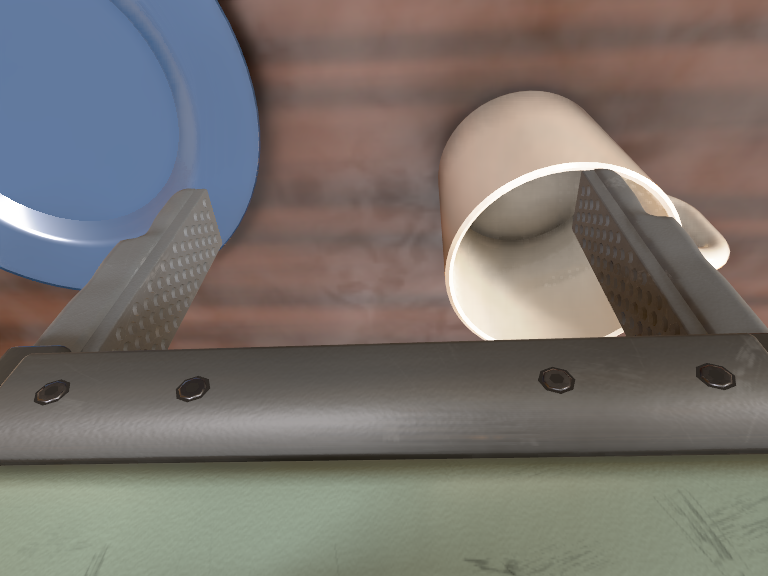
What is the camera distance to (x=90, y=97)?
0.855 ft

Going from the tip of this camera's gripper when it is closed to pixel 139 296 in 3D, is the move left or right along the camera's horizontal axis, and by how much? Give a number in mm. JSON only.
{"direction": "left", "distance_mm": 58}

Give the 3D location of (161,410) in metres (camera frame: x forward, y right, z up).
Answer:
(0.071, -0.030, -0.017)

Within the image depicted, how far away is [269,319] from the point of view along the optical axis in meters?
0.349

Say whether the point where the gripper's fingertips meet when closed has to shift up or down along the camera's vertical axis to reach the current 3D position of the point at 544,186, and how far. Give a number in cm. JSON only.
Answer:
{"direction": "up", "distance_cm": 3.0}

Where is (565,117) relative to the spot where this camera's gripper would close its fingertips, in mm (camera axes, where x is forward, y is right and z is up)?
(58, 74, 47)

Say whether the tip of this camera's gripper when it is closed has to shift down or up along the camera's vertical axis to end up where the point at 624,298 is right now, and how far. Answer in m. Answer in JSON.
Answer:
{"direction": "down", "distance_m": 0.027}

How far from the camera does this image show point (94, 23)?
240 millimetres

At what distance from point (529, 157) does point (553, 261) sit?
0.099m

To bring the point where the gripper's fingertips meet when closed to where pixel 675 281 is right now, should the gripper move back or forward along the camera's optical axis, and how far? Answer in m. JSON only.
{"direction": "back", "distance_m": 0.056}

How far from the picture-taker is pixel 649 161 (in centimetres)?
27.6

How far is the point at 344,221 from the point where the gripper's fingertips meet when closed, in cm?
14.4

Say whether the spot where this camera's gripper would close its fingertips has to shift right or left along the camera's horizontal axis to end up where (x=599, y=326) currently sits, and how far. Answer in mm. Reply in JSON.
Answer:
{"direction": "right", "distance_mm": 92}

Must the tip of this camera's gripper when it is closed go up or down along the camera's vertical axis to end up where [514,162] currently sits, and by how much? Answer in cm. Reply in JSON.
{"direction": "up", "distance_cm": 2.2}

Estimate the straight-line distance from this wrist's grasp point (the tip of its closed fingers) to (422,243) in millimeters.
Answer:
150

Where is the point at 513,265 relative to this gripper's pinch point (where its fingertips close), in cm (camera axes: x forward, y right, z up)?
(11.9, 6.7, -1.3)

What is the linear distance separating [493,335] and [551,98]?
113mm

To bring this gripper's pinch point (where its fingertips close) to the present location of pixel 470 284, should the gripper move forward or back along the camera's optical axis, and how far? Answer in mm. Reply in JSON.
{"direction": "forward", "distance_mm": 86}

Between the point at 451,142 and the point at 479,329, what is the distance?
0.318 ft

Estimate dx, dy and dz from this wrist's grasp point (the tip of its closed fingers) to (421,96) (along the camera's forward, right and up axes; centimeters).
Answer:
(9.8, 1.6, 7.0)
